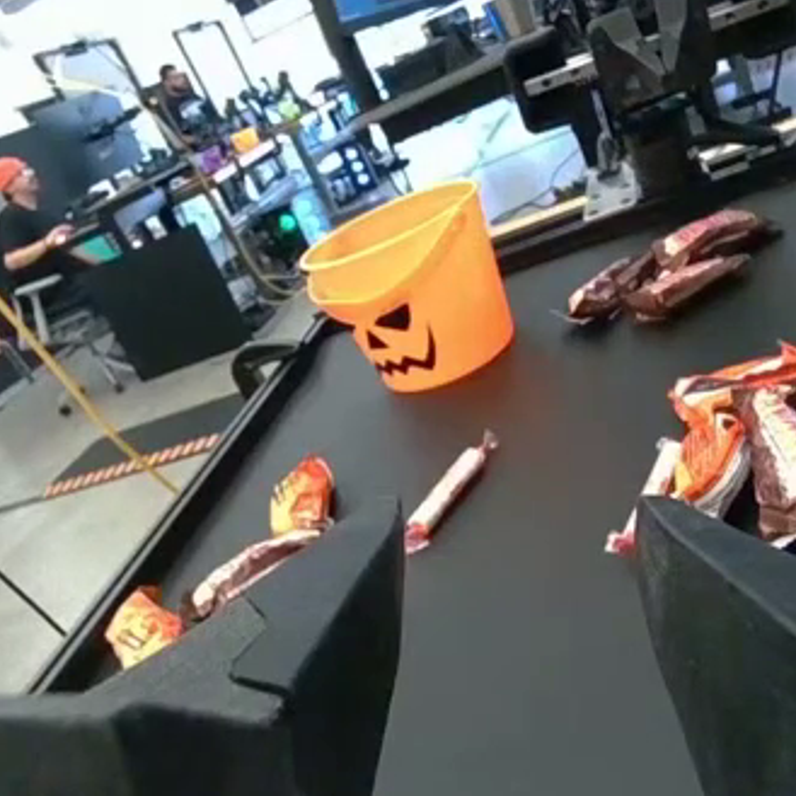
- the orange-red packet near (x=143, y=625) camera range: 423 millimetres.
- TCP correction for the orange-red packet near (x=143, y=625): Left 181 millimetres, down 203 millimetres.
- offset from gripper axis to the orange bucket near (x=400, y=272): Left 51 millimetres, down 44 millimetres.
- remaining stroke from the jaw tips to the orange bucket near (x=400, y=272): 434 millimetres.
